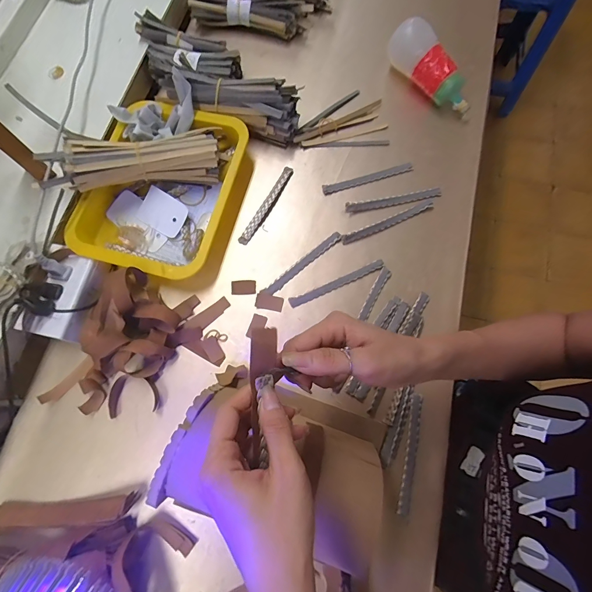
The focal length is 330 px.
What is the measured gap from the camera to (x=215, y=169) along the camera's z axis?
0.471 meters

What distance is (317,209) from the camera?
0.499 m

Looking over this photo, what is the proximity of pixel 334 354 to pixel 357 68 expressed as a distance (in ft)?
1.806

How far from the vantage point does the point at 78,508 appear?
1.246 ft

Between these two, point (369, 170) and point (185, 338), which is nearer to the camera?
point (185, 338)

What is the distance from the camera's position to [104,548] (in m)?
0.360

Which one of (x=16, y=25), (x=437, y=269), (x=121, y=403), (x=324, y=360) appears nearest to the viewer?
(x=324, y=360)

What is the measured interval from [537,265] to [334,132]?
3.648 ft

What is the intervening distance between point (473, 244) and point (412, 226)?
0.931 m

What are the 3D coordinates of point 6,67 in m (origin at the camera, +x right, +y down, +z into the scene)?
(-0.465, -0.366, 0.537)

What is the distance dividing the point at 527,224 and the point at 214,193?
1.285 metres

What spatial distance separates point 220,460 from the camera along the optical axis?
8.25 inches

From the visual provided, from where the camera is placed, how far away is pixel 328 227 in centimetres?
49.0

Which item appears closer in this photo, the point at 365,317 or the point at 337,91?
the point at 365,317

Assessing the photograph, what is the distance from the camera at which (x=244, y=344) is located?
443 mm

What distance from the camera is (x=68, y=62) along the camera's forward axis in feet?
1.766

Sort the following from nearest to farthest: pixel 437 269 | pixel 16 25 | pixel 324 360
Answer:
pixel 324 360
pixel 437 269
pixel 16 25

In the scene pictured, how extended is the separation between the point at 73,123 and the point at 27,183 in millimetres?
114

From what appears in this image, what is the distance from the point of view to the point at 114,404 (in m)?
0.418

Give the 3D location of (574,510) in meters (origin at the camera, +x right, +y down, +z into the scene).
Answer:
(0.173, 0.133, 0.207)

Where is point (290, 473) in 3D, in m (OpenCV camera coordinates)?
(-0.003, 0.110, 0.208)

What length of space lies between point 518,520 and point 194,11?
79.7 cm

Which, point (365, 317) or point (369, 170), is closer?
point (365, 317)
